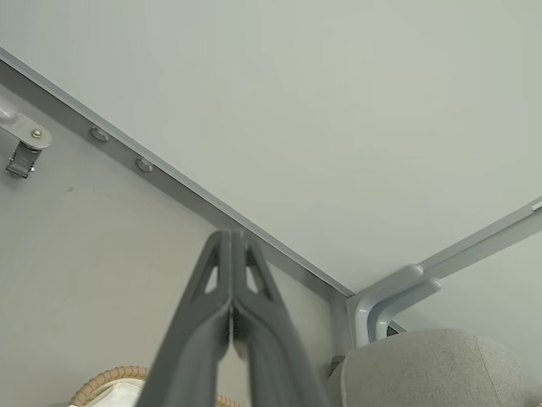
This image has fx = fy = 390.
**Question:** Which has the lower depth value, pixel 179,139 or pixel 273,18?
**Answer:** pixel 273,18

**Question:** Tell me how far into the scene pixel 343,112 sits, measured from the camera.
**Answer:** 27.6 inches

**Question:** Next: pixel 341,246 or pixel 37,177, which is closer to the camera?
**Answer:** pixel 37,177

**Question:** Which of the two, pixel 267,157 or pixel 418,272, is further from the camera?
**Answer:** pixel 418,272

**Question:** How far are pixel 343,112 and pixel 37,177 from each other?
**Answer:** 21.2 inches

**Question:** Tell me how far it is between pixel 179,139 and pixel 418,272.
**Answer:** 23.3 inches

